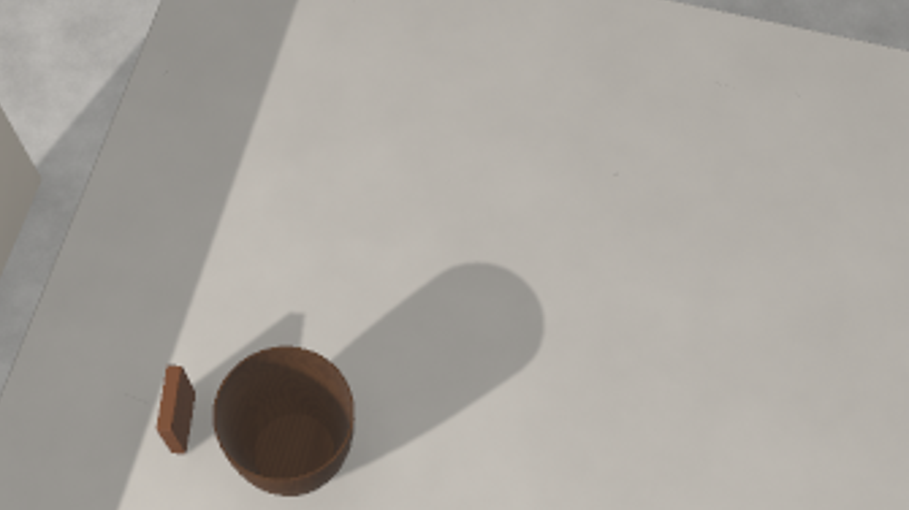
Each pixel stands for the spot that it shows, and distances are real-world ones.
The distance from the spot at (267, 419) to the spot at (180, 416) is 58 mm.
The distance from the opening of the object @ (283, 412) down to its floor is 83 mm.
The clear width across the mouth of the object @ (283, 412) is 77 mm.
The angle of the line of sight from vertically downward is 25 deg.
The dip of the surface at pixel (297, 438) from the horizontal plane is 0 deg.
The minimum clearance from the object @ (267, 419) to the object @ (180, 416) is 30 mm.
